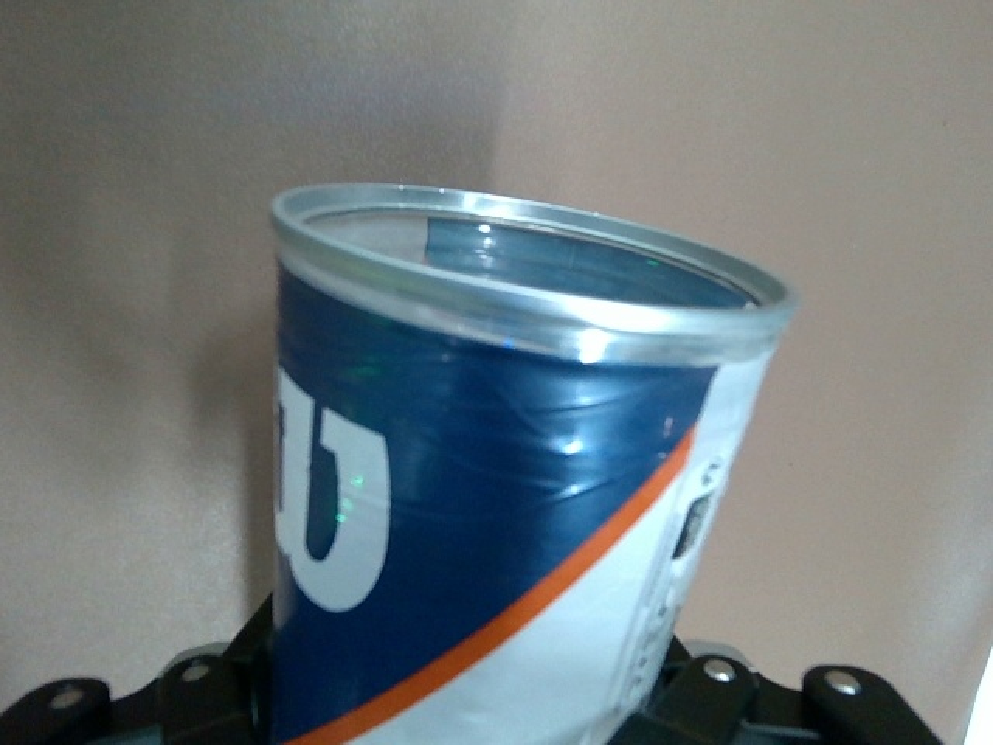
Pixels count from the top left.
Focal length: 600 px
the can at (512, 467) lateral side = Right.
